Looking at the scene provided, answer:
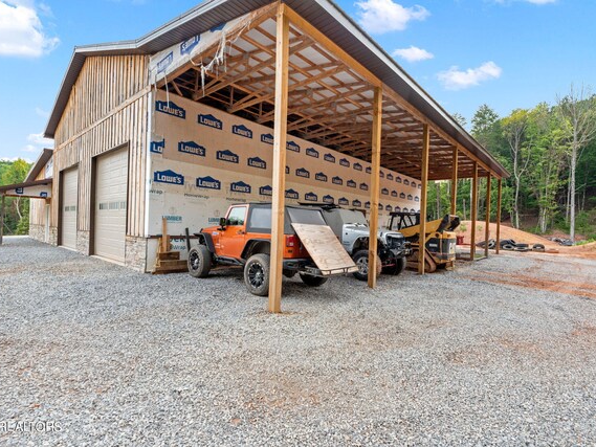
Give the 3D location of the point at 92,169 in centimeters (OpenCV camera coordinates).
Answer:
(-765, -203, 1144)

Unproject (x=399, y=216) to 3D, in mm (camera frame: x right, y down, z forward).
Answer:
(3712, -264, 10955)

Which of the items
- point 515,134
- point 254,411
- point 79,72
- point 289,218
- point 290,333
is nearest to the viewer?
point 254,411

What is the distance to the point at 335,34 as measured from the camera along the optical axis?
5.77 meters

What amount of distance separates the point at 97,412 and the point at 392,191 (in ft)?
62.8

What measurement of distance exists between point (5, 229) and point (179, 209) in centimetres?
4963

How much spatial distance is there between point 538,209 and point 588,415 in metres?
45.8

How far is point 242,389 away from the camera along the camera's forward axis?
8.46 ft

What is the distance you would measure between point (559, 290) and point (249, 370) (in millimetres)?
8200

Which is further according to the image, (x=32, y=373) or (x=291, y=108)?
(x=291, y=108)

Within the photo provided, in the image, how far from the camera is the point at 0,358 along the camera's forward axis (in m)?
3.06

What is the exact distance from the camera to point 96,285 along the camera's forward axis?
6621 millimetres

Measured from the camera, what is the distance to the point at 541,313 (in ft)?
17.4

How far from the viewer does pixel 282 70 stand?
5041 millimetres

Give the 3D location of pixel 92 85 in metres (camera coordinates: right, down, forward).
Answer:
(-8.06, -5.43, 12.04)

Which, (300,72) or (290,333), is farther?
(300,72)

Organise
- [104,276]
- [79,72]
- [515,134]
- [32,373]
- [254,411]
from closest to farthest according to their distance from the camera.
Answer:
[254,411]
[32,373]
[104,276]
[79,72]
[515,134]

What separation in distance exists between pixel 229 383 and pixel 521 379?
276 centimetres

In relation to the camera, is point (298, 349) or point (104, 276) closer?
point (298, 349)

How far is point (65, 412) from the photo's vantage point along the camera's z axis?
220 centimetres

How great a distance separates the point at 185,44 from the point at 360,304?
7.33 meters

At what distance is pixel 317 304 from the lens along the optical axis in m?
5.51

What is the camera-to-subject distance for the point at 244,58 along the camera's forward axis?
25.0 ft
